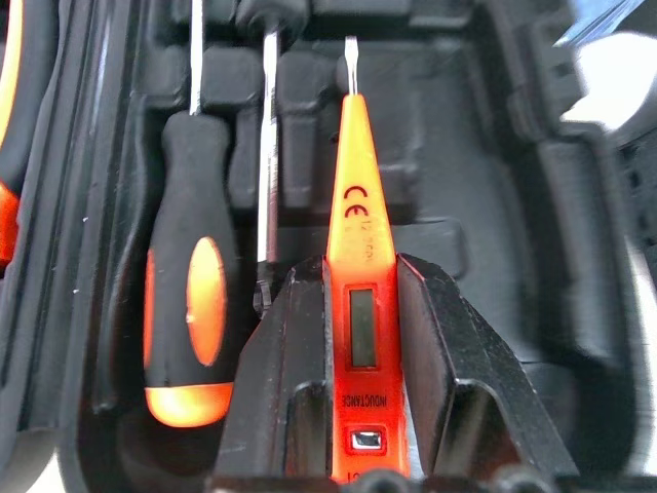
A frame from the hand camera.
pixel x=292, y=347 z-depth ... 6.5cm
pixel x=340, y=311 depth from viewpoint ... 8.8cm
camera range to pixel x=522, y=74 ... 12.8cm
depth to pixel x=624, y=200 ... 11.1cm
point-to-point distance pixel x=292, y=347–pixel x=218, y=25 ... 12.1cm
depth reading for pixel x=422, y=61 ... 14.5cm
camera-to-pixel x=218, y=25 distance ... 13.7cm
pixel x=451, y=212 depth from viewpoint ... 13.0cm
